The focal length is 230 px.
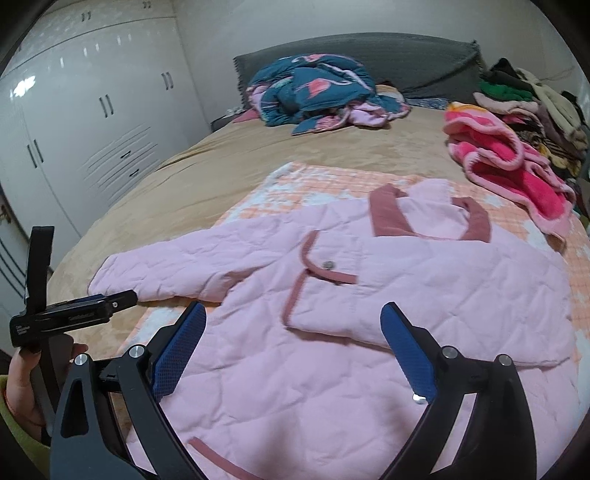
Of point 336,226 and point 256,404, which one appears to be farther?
point 336,226

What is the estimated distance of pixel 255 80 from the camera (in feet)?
4.21

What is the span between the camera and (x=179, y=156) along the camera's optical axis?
1.12 m

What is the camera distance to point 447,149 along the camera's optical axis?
610mm

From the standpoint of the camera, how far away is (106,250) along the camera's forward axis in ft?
1.80

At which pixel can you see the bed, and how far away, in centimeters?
[221, 158], 91.0 centimeters

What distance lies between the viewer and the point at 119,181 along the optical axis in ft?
5.03

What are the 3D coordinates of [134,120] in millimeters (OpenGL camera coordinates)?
(-1516, 1154, -1506)

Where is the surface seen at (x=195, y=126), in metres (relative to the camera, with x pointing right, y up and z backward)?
(-1.167, 1.364, -2.238)

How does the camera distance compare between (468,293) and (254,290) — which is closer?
(468,293)

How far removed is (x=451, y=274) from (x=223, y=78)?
2.66 meters

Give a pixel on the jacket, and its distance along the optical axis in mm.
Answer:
(368,295), 227 mm

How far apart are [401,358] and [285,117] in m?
1.33

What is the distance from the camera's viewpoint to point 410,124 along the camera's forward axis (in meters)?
0.86

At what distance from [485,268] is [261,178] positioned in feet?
1.97

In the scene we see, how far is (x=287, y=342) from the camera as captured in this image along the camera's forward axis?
23.4 centimetres

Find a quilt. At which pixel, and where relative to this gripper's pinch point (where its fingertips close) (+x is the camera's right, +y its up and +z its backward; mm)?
(316,96), offset (100, 700, -747)

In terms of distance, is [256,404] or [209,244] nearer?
[256,404]

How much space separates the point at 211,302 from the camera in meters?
0.31

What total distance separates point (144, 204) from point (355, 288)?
857 millimetres

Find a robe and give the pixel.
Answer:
(509, 162)

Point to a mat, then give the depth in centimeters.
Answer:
(332, 180), 54.0 centimeters
